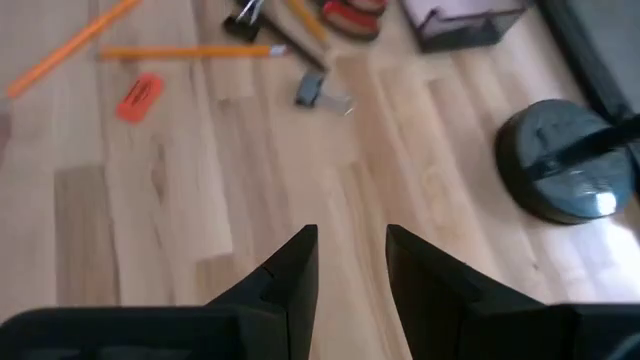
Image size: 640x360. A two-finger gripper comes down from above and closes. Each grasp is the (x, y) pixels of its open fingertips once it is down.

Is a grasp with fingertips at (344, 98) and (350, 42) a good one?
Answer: No

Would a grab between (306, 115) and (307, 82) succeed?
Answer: No

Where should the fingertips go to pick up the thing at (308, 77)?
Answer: [[290, 83], [330, 97]]

